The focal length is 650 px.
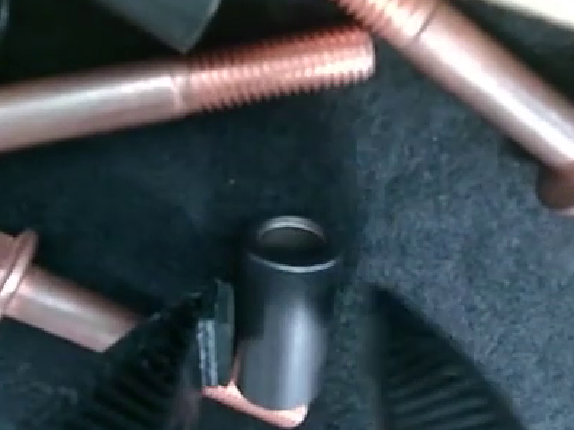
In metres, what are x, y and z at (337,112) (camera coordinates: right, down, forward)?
(0.009, -0.018, 0.115)

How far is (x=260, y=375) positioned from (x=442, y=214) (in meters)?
0.046

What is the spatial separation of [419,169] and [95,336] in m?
0.070

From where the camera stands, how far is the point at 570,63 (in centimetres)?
11.1

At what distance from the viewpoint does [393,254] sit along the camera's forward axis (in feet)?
0.431

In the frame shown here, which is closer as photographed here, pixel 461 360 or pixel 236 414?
pixel 461 360

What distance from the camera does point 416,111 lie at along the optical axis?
0.115 metres

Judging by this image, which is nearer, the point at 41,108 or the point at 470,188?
the point at 41,108

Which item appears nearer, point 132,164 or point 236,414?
point 132,164

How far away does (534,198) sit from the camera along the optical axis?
4.92 inches

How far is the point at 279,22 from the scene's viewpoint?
10.6 centimetres

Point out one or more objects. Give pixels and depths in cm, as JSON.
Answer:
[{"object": "short bolt", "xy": [18, 285], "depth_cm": 11.7}, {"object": "long bolt", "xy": [90, 108], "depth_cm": 9.9}]

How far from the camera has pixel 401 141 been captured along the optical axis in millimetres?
118

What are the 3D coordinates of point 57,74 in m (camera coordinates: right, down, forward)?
(-0.038, -0.023, 0.109)

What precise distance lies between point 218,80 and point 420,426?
2.31 inches

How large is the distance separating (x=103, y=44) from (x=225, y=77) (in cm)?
2.3

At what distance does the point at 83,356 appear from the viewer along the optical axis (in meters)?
0.145

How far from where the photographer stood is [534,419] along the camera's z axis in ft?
0.518
